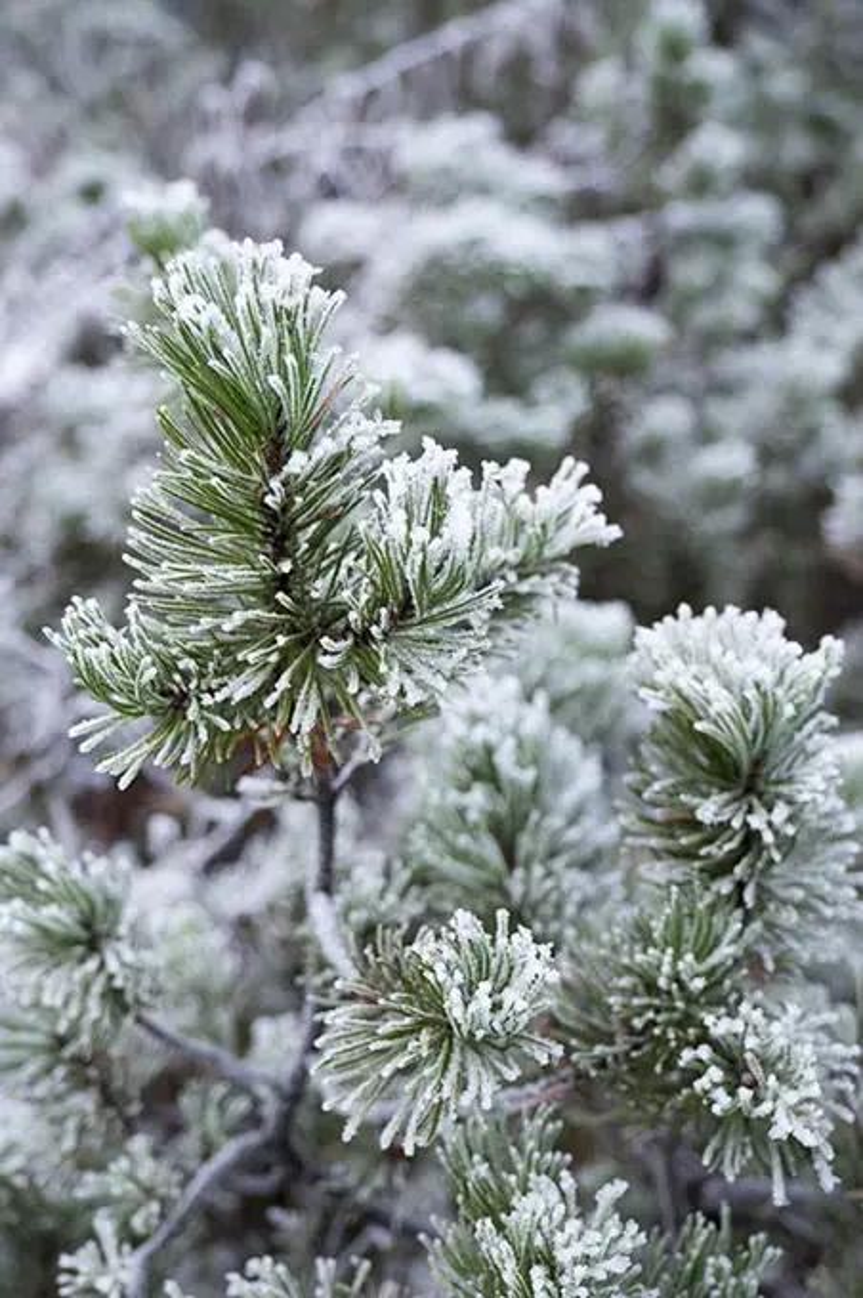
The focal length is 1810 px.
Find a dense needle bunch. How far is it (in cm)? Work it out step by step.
Pixel: (296, 537)
Endpoints: (308, 266), (308, 766)
Size in the image = 766 - 266 = 500 px
Real size ~ 15.0 cm
Depth = focal length * real size / size in the image = 1810 * 15.0 / 500 = 54.3 cm
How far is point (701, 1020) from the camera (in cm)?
59.5
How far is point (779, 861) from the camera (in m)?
0.62
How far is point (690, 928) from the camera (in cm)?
60.7
